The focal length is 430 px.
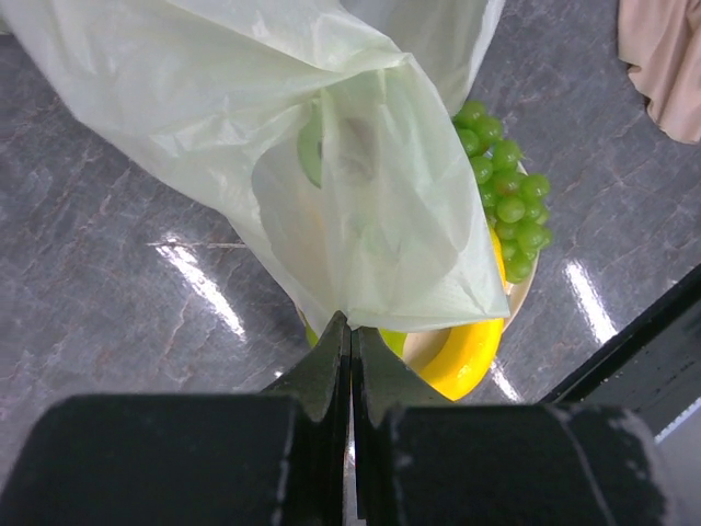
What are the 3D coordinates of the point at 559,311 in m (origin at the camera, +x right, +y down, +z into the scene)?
(0.189, 0.044, 0.398)

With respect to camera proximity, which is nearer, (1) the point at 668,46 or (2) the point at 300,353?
(2) the point at 300,353

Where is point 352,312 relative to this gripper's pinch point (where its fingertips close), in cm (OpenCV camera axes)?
(0.0, -0.4, -2.2)

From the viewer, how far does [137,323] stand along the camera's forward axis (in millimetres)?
292

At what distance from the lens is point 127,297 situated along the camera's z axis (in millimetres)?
286

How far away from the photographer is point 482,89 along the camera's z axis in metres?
0.325

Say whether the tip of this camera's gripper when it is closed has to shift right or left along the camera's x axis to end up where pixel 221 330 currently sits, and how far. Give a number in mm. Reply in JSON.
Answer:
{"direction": "left", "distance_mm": 96}

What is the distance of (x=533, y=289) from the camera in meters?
0.383

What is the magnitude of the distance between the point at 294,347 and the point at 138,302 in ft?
0.374

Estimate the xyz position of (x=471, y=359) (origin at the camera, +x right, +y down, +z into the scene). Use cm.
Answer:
(8.6, 7.2, 32.1)

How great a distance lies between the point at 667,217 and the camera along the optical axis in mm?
411

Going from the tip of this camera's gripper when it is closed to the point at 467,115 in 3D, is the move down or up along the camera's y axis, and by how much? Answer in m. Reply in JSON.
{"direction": "up", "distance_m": 0.120}

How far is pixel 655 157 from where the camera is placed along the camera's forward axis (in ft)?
1.277

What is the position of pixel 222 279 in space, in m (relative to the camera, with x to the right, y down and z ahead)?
(-0.094, 0.011, 0.302)

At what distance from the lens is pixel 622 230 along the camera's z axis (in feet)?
1.305

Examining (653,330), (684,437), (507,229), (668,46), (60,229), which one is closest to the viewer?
(60,229)

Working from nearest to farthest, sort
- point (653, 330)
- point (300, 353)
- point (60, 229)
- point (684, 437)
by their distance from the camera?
1. point (60, 229)
2. point (300, 353)
3. point (653, 330)
4. point (684, 437)

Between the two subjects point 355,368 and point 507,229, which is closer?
point 355,368

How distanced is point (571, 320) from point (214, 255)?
326 mm

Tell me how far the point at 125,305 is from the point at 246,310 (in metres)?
0.080

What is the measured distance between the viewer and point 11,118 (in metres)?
0.245

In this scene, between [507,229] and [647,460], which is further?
[507,229]

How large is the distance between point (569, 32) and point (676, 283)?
277 millimetres

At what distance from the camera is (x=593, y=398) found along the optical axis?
437 mm

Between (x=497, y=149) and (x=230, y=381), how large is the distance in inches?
9.93

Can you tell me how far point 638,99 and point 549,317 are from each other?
0.205 meters

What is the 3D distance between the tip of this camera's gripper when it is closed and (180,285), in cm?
18.8
